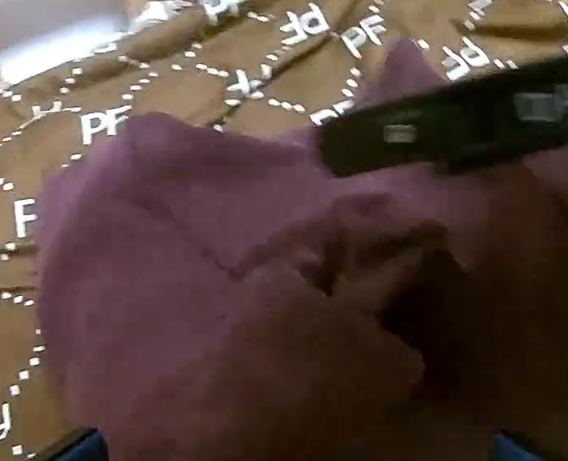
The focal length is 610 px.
Give me the range from the camera to the spot at 142,83. 0.401 m.
Give me the range from the camera to the spot at 479,99. 0.134 m.
Give me the range from the camera to the spot at 408,31. 0.403 m.
Give me the range from the camera to the spot at 535,27. 0.377 m.
